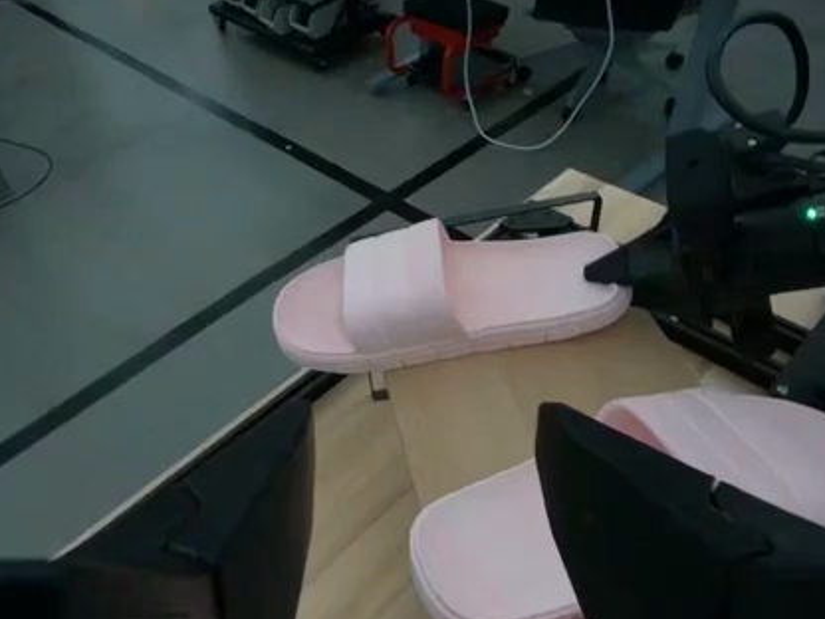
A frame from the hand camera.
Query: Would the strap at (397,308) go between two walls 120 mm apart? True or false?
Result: true
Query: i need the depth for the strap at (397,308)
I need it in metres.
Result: Approximately 0.41 m.
